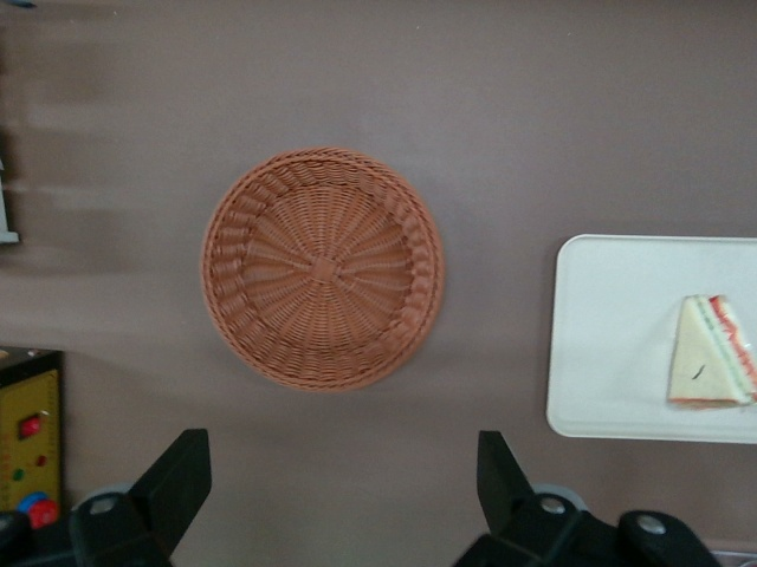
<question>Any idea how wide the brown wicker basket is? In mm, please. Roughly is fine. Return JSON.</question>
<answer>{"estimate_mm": 291}</answer>
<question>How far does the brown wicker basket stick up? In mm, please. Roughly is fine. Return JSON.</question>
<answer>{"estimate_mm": 57}</answer>
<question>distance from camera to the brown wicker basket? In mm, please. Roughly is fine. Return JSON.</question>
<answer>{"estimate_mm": 588}</answer>
